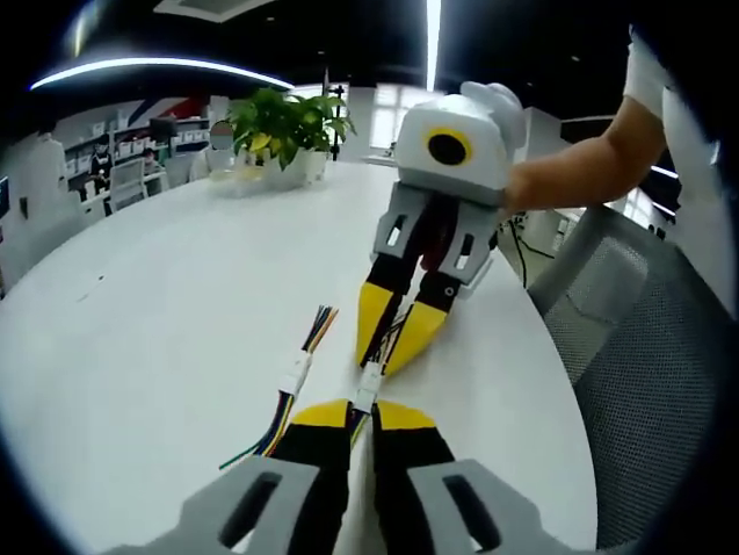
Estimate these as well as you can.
the point at [424, 352] vs the potted plant at [282, 132] nearer	the point at [424, 352]
farther-by the point at [212, 108] vs the point at [542, 116]	113.8 centimeters
distance camera to the point at [262, 287]	23.9 centimeters
which nearer the point at [294, 260] vs the point at [222, 435]	the point at [222, 435]
